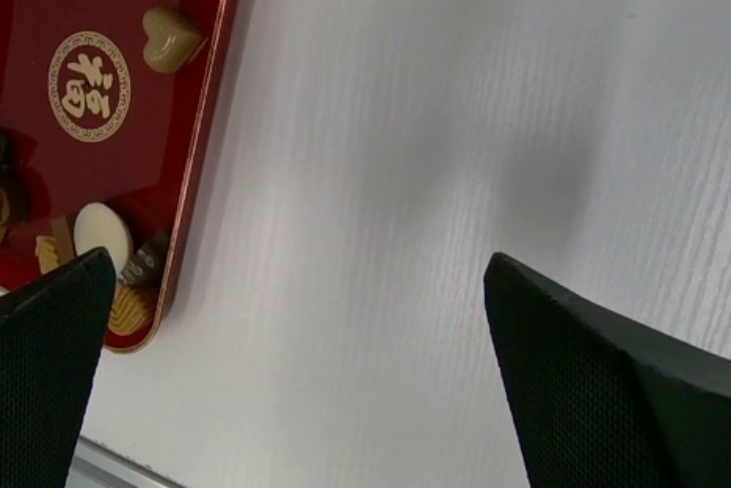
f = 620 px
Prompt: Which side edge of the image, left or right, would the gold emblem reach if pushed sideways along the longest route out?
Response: right

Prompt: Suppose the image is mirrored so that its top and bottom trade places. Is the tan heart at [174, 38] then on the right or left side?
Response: left

